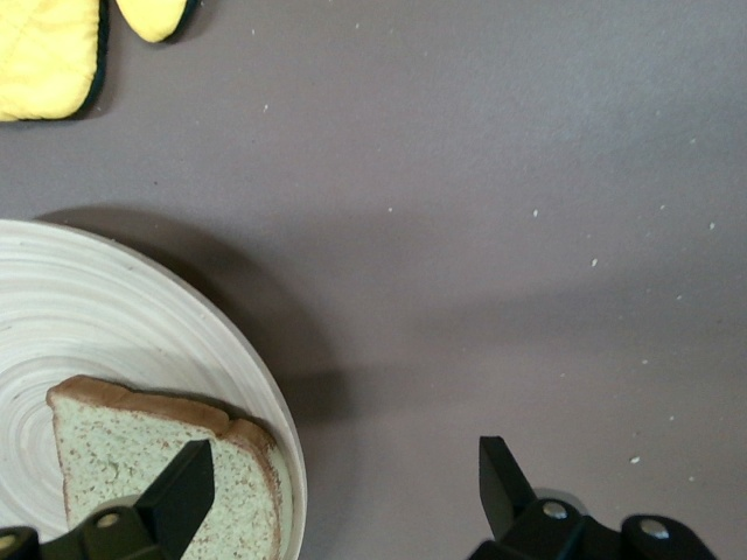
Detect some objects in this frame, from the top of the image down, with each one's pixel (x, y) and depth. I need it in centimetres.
- yellow oven mitt: [53, 53], 22.3 cm
- white round plate: [72, 302], 24.7 cm
- bread slice: [113, 440], 25.0 cm

